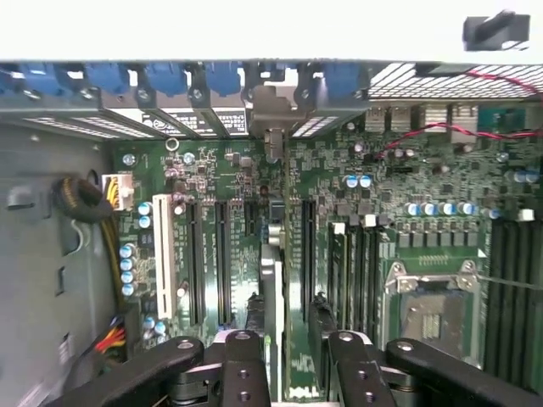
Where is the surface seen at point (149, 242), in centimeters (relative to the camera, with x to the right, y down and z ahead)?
(-8.5, 2.5, 23.5)

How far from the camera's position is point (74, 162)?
19.5cm

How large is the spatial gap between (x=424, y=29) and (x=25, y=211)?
0.175m

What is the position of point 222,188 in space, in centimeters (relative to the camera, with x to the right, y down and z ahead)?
(-3.4, -1.3, 23.8)

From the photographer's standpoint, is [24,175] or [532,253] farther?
[532,253]

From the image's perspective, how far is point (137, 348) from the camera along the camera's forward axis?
232 mm

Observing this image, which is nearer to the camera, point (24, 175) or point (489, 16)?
point (489, 16)

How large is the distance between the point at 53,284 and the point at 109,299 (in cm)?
6.4

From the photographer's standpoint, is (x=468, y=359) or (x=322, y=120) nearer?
(x=322, y=120)

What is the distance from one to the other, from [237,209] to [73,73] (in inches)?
5.49

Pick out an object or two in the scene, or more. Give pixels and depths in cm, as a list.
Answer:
- green motherboard (230, 181): 23.8 cm

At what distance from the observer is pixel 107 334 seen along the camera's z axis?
209 mm

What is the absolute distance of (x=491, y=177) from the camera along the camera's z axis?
0.246 metres

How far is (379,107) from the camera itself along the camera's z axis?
0.721 ft

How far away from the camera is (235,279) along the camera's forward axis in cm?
24.4

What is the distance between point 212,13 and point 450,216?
0.228 metres

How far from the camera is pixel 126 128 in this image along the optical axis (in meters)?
0.179

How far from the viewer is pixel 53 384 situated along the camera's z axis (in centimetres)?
17.3
